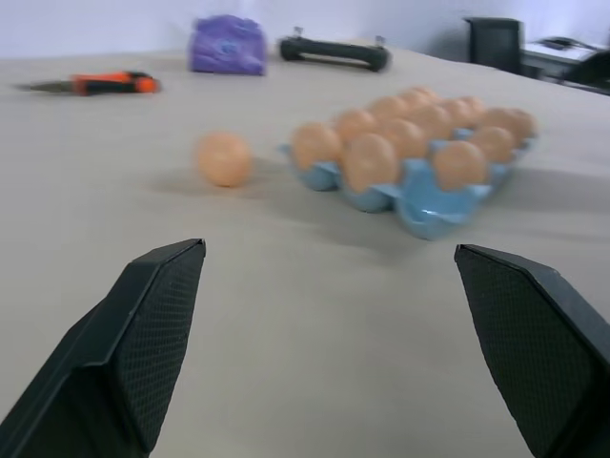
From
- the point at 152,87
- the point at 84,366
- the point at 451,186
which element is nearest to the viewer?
the point at 84,366

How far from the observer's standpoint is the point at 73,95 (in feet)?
1.49

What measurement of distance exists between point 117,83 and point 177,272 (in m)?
0.46

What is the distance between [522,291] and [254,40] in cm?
61.0

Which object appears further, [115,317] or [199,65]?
[199,65]

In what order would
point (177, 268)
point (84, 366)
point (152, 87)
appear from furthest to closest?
point (152, 87) > point (177, 268) > point (84, 366)

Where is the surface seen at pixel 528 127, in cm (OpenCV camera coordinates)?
(20.0, -9.3, 33.2)

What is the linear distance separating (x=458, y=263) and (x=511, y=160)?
9.46 inches

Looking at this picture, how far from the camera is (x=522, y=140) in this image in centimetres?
32.5

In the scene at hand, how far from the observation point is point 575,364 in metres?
0.06

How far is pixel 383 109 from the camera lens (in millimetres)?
340

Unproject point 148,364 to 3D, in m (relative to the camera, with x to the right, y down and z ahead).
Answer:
(-0.028, 0.024, 0.067)

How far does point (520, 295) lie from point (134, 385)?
0.07m

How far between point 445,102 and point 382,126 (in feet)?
0.32

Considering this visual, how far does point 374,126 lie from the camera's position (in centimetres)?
30.1

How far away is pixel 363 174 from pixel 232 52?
1.392 feet

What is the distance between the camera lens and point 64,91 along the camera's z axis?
1.488 ft

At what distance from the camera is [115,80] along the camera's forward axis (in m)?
0.45

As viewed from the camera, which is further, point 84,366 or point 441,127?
point 441,127

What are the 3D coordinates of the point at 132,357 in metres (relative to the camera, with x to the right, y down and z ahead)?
(-0.028, 0.021, 0.062)

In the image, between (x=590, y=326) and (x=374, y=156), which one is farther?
(x=374, y=156)

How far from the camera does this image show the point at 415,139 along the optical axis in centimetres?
29.2

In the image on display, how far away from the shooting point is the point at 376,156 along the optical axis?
25.9 cm
